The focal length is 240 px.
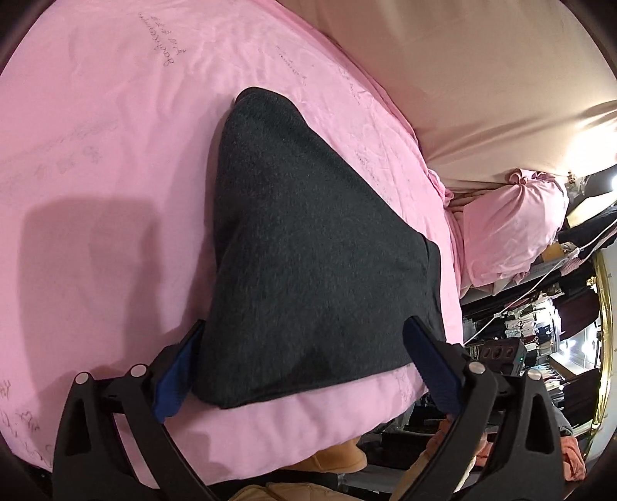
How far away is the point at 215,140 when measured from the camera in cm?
13.7

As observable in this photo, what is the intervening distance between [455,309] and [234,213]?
0.634 meters

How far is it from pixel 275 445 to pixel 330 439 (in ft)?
0.165

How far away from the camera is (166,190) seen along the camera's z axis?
0.106 m

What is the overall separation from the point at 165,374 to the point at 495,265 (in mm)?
885

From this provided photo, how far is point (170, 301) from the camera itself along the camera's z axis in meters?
0.095

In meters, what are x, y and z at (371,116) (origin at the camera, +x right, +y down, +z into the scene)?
(0.137, -0.291, 0.439)

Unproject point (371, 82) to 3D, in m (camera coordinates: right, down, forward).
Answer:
(0.160, -0.420, 0.464)

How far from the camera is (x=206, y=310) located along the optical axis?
0.108m

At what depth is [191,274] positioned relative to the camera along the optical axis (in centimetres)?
10.7

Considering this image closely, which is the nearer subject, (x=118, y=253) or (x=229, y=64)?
(x=118, y=253)

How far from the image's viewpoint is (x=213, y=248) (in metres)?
0.120

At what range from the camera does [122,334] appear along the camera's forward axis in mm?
73

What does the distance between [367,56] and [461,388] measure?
58.5cm

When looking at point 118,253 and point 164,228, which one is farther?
point 164,228

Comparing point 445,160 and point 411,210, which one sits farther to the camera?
point 445,160

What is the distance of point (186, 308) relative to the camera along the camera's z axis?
0.100 meters

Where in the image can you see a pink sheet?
(96, 135)
